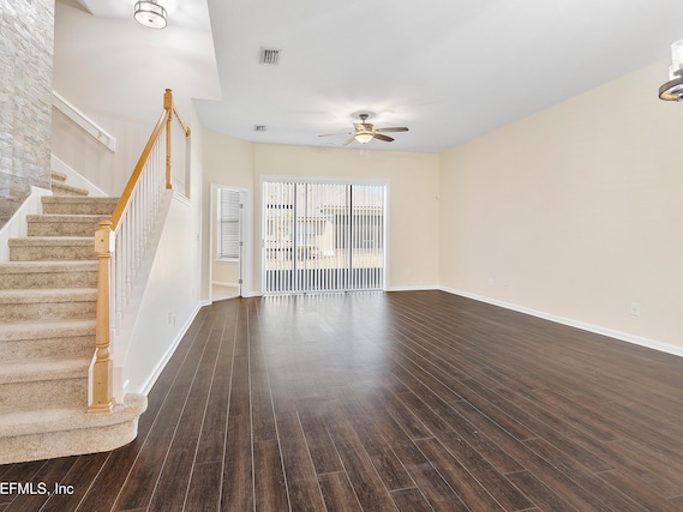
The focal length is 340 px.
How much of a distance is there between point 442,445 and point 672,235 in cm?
375

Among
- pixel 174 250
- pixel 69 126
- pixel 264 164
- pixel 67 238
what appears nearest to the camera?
pixel 67 238

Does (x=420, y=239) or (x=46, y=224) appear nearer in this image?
(x=46, y=224)

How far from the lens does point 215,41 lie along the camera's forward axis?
11.2ft

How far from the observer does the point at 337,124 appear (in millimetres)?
5941

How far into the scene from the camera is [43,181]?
3.32m

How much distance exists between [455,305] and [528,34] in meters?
4.30

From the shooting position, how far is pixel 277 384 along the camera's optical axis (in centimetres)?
291

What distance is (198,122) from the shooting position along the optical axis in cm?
557

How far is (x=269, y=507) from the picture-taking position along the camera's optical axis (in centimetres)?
157

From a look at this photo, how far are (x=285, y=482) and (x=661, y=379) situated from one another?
3422 millimetres

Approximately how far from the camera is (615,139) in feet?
14.7

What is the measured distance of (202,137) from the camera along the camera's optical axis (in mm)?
6009

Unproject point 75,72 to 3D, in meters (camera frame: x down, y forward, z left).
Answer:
(-2.62, 4.71, 3.81)

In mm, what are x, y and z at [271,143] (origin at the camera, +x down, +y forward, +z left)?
(-2359, 7116, 1472)

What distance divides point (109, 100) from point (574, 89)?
6432 millimetres

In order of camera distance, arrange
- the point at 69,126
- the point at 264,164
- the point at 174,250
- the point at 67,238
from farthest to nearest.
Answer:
the point at 264,164 > the point at 69,126 > the point at 174,250 > the point at 67,238

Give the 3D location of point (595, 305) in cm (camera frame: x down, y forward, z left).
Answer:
(65, 472, -336)

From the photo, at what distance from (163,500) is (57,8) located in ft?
21.1

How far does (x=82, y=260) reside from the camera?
9.72 ft

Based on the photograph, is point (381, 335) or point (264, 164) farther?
point (264, 164)

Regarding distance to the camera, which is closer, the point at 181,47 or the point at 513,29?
the point at 513,29

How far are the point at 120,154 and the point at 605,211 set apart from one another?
668 centimetres
